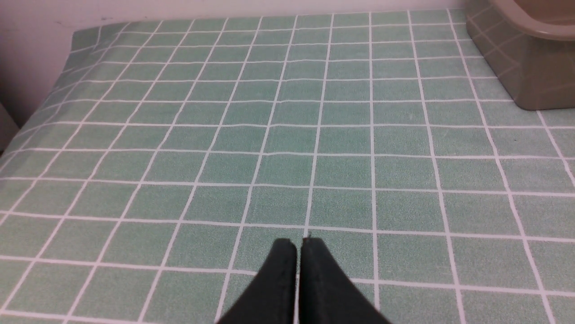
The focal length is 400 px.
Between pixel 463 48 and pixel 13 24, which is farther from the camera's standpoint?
pixel 13 24

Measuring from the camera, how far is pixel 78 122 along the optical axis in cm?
41.8

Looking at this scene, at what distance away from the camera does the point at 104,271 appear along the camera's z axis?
28.5 cm

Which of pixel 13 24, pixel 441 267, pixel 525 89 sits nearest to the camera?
pixel 441 267

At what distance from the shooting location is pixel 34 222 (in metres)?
0.323

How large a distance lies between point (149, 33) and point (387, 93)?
13.35 inches

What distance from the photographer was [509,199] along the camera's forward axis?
300mm

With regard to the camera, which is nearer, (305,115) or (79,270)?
(79,270)

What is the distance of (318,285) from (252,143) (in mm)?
289

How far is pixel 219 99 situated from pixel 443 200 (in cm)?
24.3

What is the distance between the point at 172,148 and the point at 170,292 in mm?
147

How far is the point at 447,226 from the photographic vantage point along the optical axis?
0.942 ft

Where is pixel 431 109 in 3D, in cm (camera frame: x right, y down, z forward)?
(13.4, -5.4, 38.3)

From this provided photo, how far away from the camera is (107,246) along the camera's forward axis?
0.300m

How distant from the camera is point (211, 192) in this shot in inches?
13.00

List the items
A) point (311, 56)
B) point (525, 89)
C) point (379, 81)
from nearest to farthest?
point (525, 89) → point (379, 81) → point (311, 56)

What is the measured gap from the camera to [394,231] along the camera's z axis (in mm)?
288

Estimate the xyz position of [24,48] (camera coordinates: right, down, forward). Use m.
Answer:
(-0.416, -0.186, 0.638)

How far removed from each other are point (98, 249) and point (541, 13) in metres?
0.524

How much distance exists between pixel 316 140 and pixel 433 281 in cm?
15.8

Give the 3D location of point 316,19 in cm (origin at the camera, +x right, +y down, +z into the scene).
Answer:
(3.6, -19.6, 53.9)

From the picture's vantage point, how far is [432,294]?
9.94 inches

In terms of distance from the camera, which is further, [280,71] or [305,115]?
[280,71]
